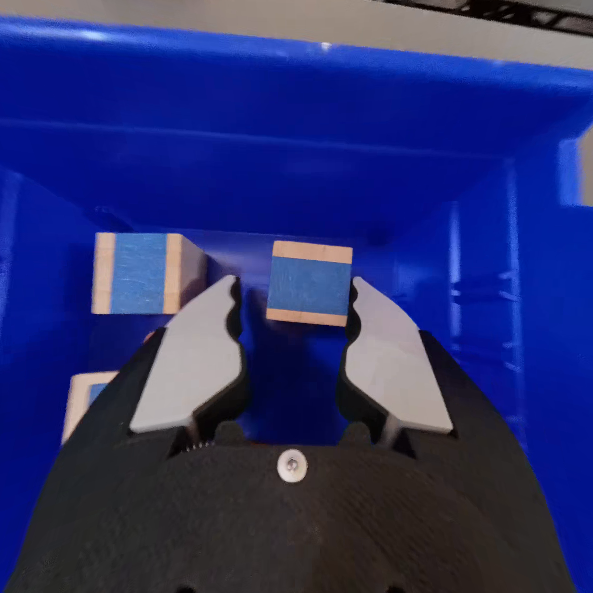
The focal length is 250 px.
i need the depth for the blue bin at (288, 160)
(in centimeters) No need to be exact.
9 cm
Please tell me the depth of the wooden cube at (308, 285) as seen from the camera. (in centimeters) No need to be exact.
12 cm
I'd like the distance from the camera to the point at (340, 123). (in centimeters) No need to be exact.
8 cm
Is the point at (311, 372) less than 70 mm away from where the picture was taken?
no
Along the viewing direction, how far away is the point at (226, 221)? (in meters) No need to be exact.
0.15 m
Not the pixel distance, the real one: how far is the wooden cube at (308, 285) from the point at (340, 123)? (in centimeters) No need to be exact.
6 cm
